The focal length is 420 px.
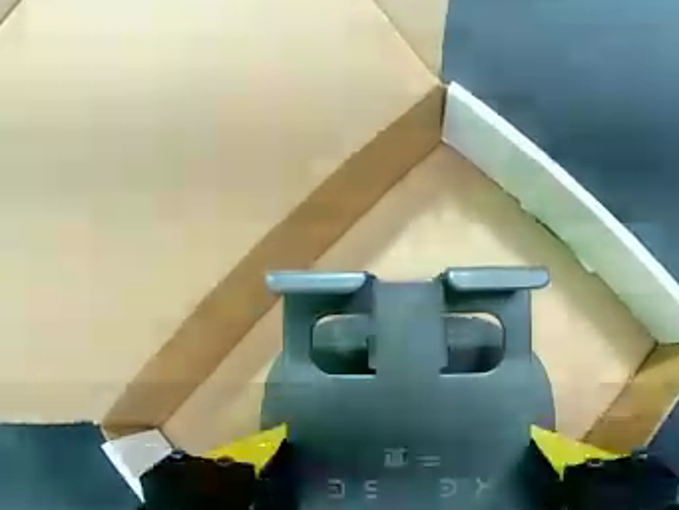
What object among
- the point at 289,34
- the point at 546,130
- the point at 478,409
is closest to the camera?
the point at 478,409

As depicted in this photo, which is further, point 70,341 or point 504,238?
point 504,238

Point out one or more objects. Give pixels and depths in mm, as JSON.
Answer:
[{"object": "open cardboard box", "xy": [568, 216], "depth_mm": 139}]

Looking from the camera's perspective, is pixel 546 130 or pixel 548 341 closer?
pixel 548 341

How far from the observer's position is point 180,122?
122mm

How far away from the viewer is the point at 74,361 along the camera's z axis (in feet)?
0.416

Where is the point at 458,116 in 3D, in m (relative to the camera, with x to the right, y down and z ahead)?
(0.044, -0.054, 0.151)

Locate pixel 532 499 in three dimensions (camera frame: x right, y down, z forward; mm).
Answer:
(45, 60, 83)

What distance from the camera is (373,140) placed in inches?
5.61

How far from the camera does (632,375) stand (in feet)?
0.464

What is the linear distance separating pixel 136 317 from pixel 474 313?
109 millimetres

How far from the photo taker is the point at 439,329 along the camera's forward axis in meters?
0.089

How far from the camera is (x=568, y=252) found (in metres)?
0.158

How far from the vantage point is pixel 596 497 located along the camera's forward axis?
0.055 meters

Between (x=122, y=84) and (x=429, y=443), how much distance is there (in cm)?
13.5

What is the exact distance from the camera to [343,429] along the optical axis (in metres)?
0.089

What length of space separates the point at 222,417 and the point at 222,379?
0.054 ft

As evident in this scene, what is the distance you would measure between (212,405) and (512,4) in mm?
257
